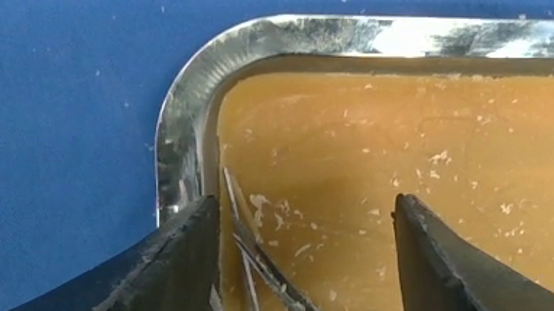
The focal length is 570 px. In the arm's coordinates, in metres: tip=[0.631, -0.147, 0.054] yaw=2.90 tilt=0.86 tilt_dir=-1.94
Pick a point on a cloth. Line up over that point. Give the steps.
Cloth: pixel (42, 2)
Spot straight below the gripper: (298, 189)
Gap right in the picture ≈ -0.074 m
Gap up in the picture ≈ 0.055 m
Picture right, in the arm's axes = (cos(yaw), sin(yaw)) = (cos(2.90), sin(2.90)) = (-0.971, 0.239)
Picture up, in the arm's axes = (-sin(yaw), cos(yaw)) = (-0.239, -0.971)
Move = gap right × picture right + gap up × picture up = -0.074 × (-0.971, 0.239) + 0.055 × (-0.239, -0.971) = (0.059, -0.071) m
Goal = tip + move = (0.631, -0.147) + (0.059, -0.071) = (0.690, -0.218) m
Length of the move = √(0.059² + (-0.071)²) = 0.092 m
Lined up before the move (within 0.02 m)? 0.092 ≥ 0.02, so no
